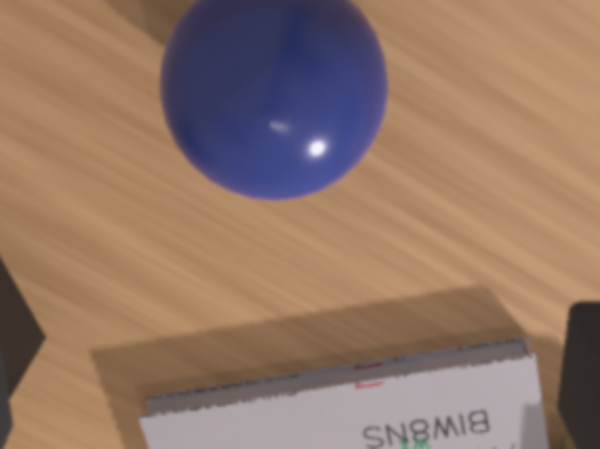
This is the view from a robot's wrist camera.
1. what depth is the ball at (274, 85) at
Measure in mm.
202 mm
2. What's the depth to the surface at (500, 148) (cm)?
26.7 cm
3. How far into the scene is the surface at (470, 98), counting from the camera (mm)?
261 mm
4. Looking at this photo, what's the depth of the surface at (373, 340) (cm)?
29.7 cm
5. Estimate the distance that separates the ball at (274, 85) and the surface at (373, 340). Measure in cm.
12.1 cm
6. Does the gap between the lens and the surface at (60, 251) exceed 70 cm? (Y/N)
N
